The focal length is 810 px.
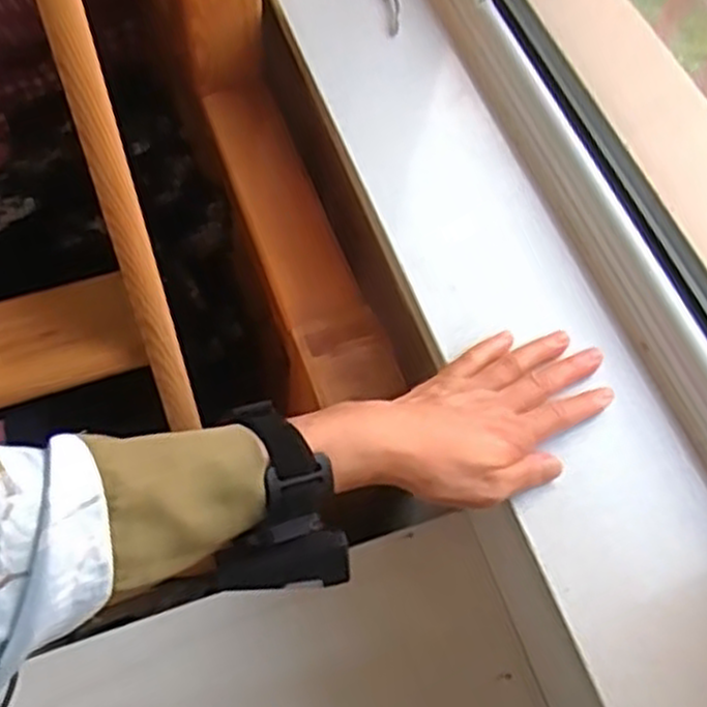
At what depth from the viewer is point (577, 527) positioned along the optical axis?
0.499 meters

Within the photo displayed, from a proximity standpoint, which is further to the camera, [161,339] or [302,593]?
[302,593]

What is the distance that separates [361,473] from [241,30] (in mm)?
429

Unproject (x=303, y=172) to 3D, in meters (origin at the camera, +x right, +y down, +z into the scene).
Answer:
(-0.044, -0.162, 0.719)

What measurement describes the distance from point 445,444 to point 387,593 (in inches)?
9.98

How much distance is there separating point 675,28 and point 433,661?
1.201 m

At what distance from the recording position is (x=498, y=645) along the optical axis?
654mm

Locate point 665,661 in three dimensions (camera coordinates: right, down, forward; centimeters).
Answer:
(17.6, 17.4, 46.5)

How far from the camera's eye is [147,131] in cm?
110.2

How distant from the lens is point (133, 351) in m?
0.563

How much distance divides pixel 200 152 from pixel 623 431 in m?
0.761

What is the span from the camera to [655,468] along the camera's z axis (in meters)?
0.524

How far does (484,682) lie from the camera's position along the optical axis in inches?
25.62

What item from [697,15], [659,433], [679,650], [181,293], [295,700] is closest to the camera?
[679,650]

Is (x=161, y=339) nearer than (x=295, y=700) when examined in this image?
Yes

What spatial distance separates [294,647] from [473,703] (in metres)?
0.147

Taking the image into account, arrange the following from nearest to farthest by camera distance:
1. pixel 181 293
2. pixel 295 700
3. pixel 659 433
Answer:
pixel 659 433 < pixel 295 700 < pixel 181 293

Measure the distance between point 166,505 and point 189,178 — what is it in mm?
757

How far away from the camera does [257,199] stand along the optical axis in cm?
72.4

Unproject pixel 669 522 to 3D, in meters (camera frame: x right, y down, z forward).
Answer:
(0.196, 0.105, 0.510)

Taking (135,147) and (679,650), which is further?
(135,147)

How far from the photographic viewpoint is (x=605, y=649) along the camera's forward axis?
464 millimetres

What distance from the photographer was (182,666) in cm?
64.8
